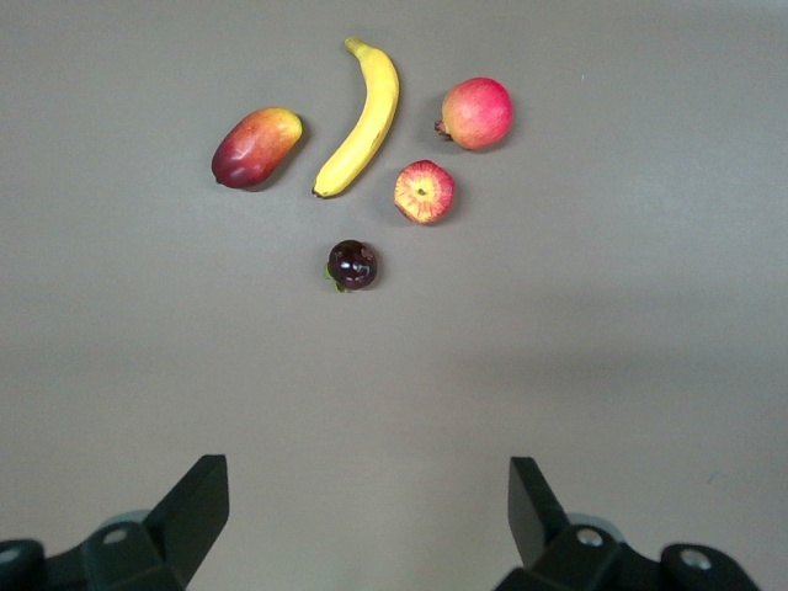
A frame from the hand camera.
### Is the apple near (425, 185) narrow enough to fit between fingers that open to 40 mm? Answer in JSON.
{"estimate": false}

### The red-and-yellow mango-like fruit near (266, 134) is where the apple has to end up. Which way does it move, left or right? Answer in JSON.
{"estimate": "left"}

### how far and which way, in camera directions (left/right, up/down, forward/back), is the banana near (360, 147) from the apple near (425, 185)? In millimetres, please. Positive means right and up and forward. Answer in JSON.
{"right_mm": -74, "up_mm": 50, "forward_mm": 23}

